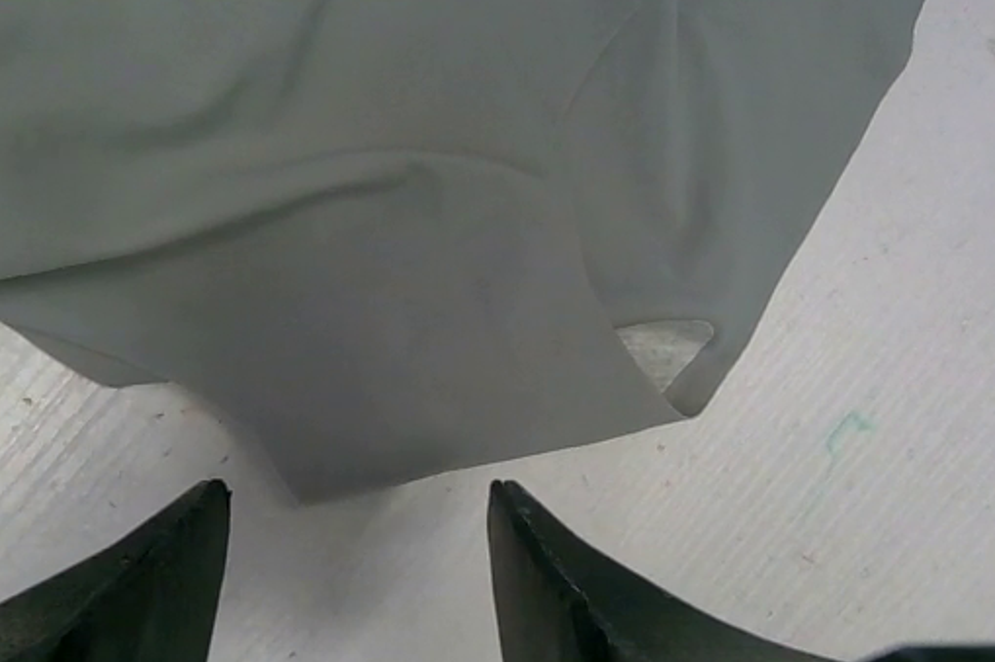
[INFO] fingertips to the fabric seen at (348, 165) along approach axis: 6.6 cm.
